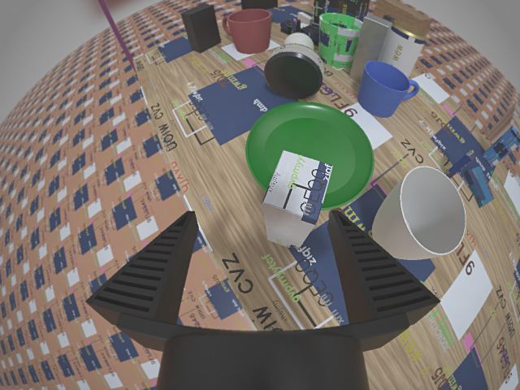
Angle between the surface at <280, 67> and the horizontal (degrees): 90
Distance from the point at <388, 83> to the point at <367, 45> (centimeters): 7.4
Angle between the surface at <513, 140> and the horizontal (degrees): 90
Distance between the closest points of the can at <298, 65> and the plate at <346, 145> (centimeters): 1.1
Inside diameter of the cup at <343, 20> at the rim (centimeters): 7.8
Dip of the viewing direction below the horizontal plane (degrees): 67
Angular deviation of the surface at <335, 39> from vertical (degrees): 5
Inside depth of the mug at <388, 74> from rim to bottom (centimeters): 6.0
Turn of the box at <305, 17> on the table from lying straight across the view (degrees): 67
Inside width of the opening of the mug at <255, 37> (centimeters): 7.8
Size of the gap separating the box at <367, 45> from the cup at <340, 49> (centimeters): 0.6
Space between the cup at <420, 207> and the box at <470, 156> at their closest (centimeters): 10.0
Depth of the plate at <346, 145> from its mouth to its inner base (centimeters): 1.1
